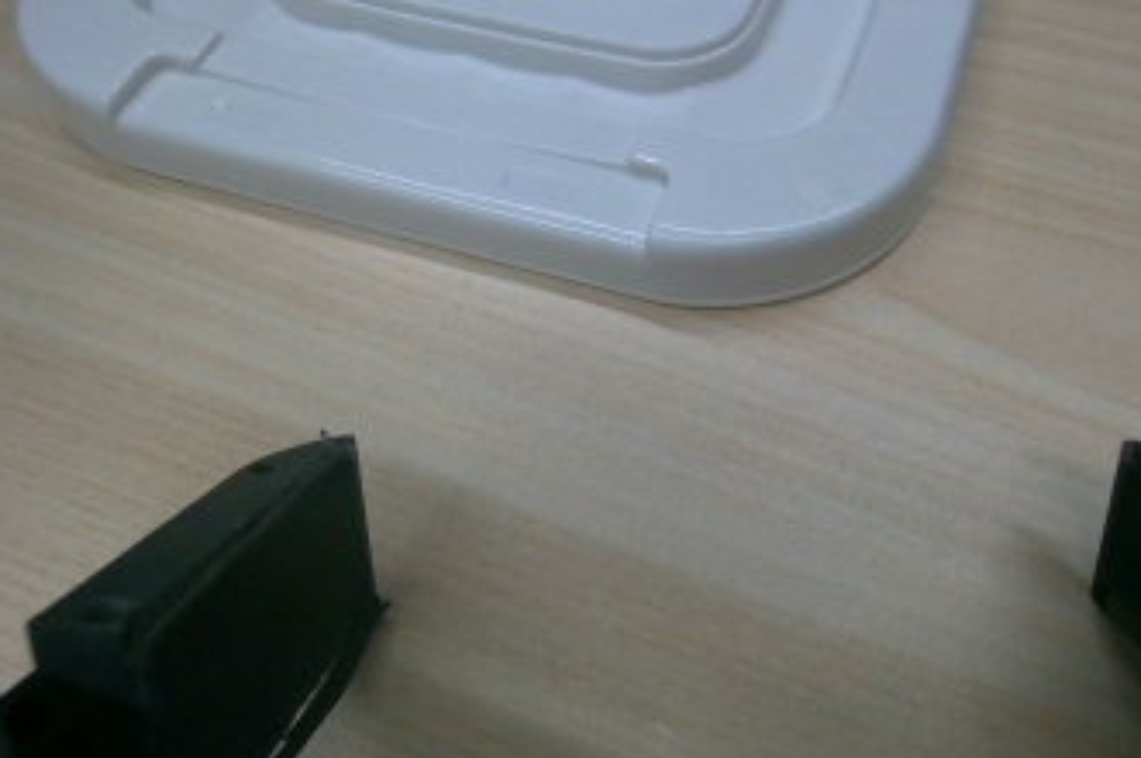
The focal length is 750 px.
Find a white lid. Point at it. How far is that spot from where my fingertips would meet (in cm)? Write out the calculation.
Where the fingertips would meet: at (723, 456), depth ≈ 11.2 cm
White lid: at (505, 122), depth ≈ 12.4 cm
Forward = object depth - fingertip depth = 12.4 - 11.2 = 1.2 cm
Right of the fingertips ≈ -3.5 cm
Down from the fingertips ≈ -5.5 cm
Distance = √(forward² + right² + down²) = √(1.2² + (-3.5)² + (-5.5)²) = 6.6 cm
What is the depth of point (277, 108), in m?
0.124
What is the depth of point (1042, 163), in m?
0.131
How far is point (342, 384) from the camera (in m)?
0.112
